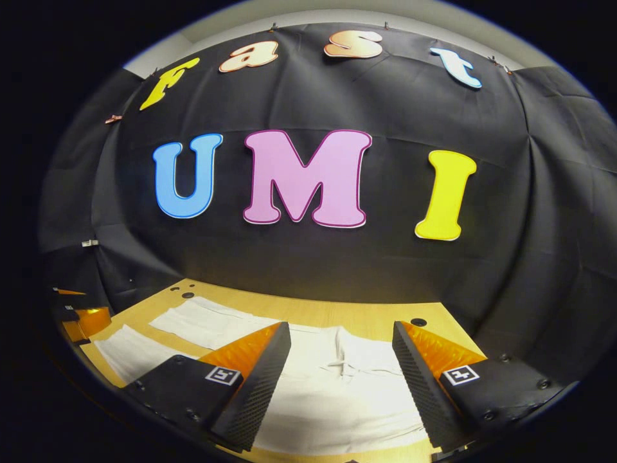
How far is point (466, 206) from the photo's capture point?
0.459 meters

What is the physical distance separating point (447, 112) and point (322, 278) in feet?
2.257

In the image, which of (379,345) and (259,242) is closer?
(379,345)

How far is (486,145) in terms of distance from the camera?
38.3 cm

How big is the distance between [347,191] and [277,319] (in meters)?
0.459

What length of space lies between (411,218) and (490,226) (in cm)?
28.1

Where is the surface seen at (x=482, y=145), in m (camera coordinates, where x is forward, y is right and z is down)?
(0.388, 0.489, -0.297)

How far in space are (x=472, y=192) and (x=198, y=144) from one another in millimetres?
825

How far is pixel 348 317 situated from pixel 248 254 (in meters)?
0.382

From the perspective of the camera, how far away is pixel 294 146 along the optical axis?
1.611 feet

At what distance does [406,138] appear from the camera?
0.440 meters

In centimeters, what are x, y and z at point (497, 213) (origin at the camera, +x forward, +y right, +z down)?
(43.1, 57.0, -7.1)

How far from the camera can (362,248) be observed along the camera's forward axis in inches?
22.34

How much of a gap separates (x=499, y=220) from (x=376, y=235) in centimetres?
42.0

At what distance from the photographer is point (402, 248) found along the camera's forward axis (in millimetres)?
547

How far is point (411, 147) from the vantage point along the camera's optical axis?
0.446m

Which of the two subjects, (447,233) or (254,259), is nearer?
(447,233)

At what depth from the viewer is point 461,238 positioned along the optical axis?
495mm

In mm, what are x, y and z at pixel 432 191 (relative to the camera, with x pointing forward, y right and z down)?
(472, 330, -125)

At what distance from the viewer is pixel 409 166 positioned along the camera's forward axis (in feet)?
1.520
